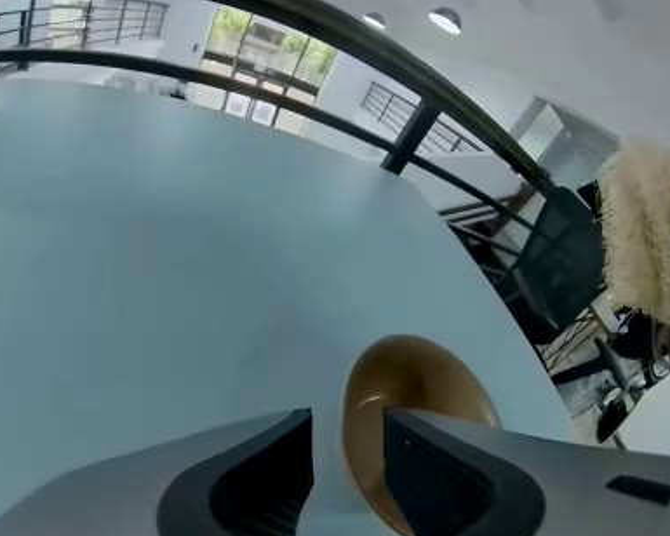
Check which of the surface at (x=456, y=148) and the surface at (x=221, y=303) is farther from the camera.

surface at (x=456, y=148)

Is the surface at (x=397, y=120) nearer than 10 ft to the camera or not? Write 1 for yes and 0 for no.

0

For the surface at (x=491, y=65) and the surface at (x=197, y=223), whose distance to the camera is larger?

surface at (x=491, y=65)

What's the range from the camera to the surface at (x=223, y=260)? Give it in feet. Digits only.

0.7

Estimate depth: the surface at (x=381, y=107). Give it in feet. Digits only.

18.6

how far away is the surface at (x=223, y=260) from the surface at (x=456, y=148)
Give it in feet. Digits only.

16.8

